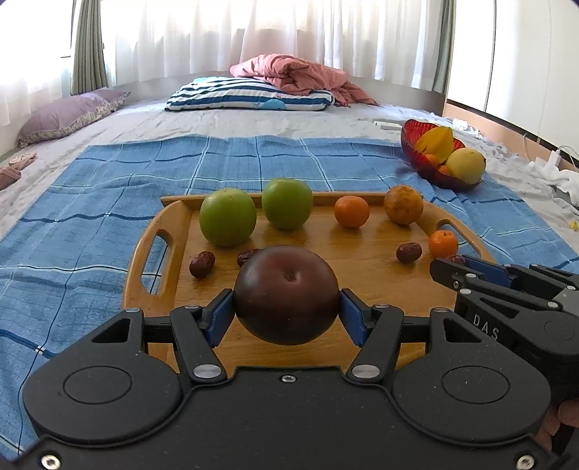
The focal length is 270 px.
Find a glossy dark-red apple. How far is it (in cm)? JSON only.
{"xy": [286, 294], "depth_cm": 12.9}
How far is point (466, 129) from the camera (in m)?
1.118
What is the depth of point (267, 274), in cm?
13.6
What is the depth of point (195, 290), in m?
0.225
